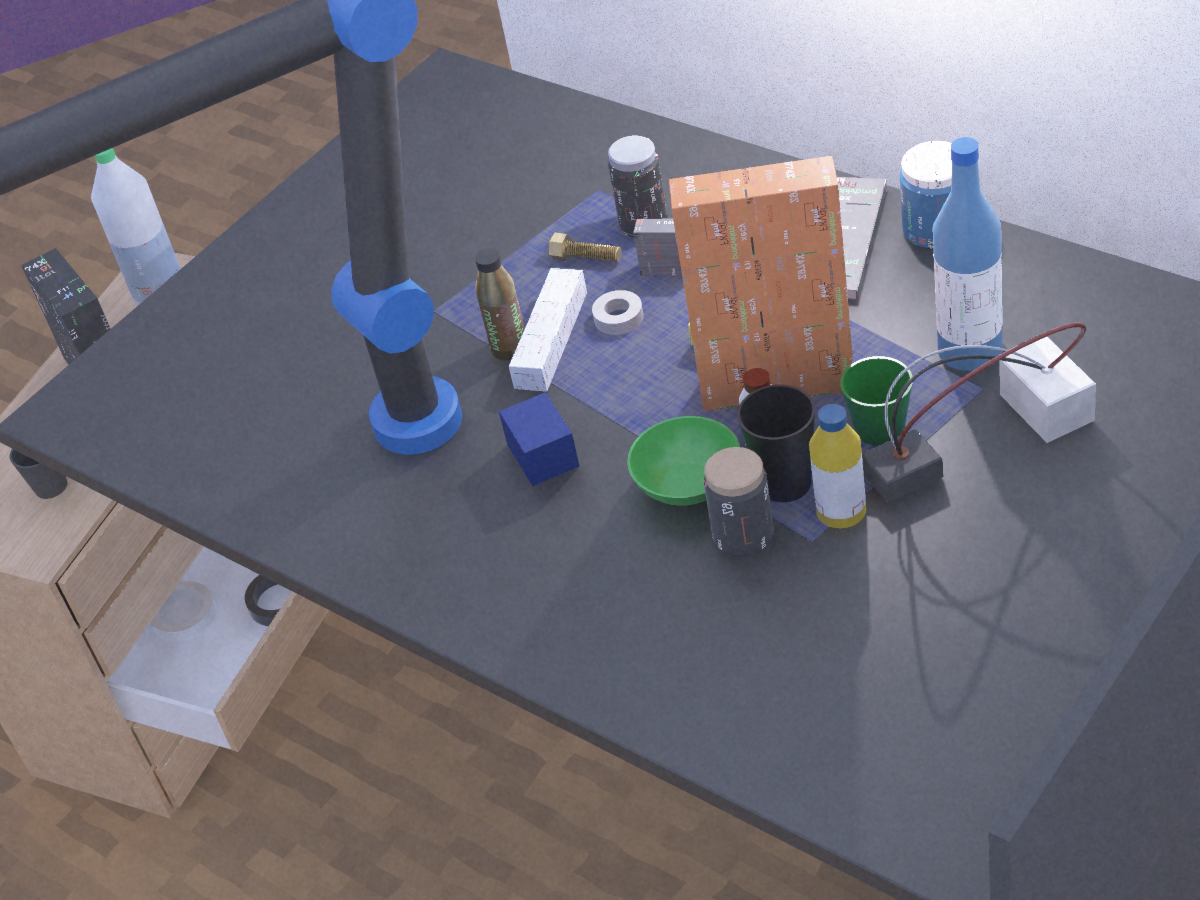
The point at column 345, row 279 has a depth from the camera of 2.30 m.
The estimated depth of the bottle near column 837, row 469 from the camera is 2.16 m.
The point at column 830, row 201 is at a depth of 2.18 m.
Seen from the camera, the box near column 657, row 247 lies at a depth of 2.54 m.
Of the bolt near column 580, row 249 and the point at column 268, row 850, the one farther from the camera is the point at column 268, row 850.
